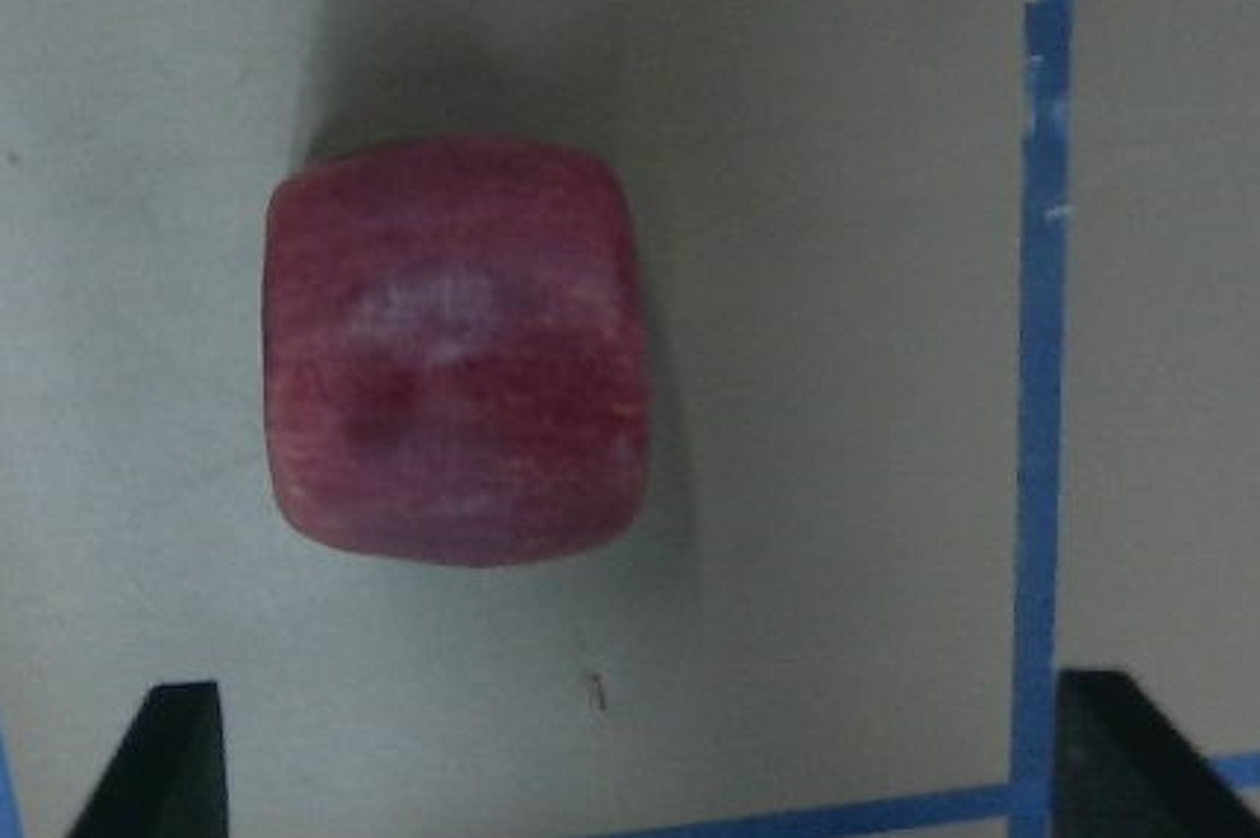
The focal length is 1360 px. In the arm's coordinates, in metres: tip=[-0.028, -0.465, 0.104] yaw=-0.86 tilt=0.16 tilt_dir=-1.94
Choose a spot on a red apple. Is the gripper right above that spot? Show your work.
Red apple: pixel (452, 338)
Going straight down, the gripper lands at: (573, 481)
Error right in the image ≈ -0.018 m
Error up in the image ≈ 0.025 m
Image right, in the arm's axes = (cos(yaw), sin(yaw)) = (cos(-0.86), sin(-0.86)) = (0.652, -0.758)
Image up, in the arm's axes = (-sin(yaw), cos(yaw)) = (0.758, 0.652)
Move = error right × image right + error up × image up = -0.018 × (0.652, -0.758) + 0.025 × (0.758, 0.652) = (0.007, 0.030) m
Goal = tip + move = (-0.028, -0.465) + (0.007, 0.030) = (-0.021, -0.435) m
Distance to move = √(0.007² + 0.030²) = 0.031 m
Lined up (within 0.02 m)? 0.031 ≥ 0.02, so no
